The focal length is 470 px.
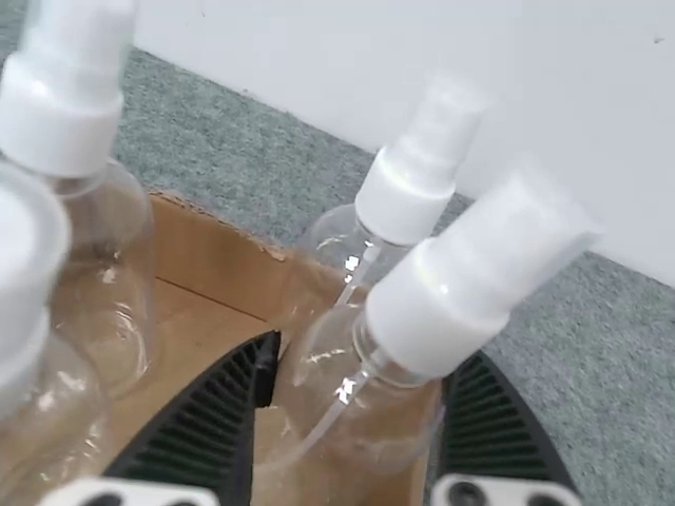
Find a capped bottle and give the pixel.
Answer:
[348, 391]

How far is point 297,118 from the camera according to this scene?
0.368 metres

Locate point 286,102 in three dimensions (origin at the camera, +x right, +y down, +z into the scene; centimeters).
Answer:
(-4.6, -11.6, 36.4)

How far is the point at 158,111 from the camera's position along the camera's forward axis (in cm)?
33.2

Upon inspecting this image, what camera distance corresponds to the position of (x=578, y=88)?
28.2 centimetres

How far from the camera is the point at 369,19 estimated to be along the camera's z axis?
298 millimetres

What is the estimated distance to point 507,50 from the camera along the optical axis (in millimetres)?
282

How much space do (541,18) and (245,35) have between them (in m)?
0.196

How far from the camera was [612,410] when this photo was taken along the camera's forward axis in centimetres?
27.3

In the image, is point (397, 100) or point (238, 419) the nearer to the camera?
point (238, 419)

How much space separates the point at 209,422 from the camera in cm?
9.1

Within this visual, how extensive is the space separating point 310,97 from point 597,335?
257 millimetres

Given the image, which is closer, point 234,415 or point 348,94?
point 234,415

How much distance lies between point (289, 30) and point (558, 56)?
17.2 centimetres

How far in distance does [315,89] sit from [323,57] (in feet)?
0.084

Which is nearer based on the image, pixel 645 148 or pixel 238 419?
pixel 238 419

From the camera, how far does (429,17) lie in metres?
0.285

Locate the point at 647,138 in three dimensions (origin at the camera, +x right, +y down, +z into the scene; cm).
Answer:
(18.3, -7.1, 29.2)
